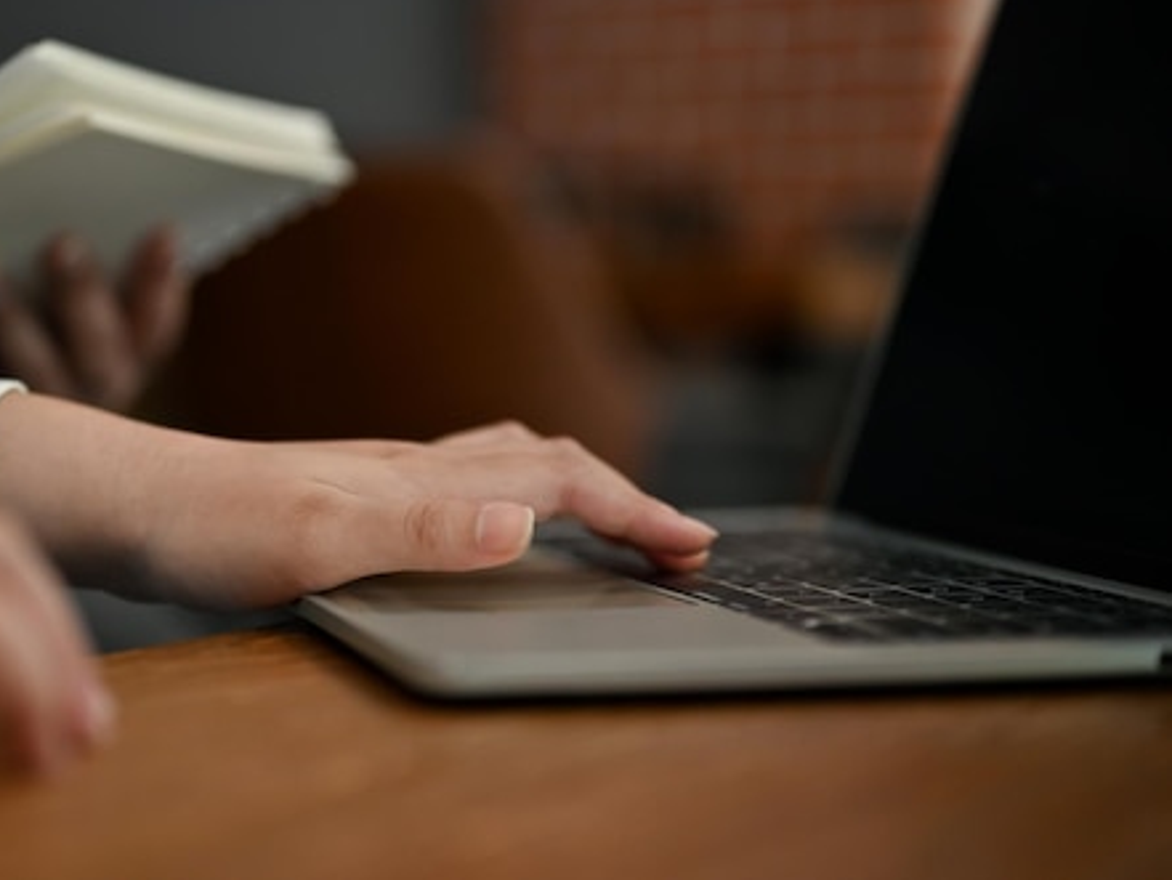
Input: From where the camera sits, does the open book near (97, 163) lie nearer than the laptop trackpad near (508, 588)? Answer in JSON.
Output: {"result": false}
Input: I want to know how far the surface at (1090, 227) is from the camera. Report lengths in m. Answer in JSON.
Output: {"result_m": 0.789}
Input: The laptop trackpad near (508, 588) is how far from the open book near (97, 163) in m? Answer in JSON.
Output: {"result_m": 0.270}
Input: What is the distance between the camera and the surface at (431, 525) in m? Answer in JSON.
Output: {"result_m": 0.669}
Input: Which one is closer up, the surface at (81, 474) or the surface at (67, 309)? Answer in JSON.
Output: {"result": "surface at (81, 474)"}
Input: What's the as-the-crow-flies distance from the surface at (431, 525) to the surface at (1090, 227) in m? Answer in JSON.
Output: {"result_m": 0.240}
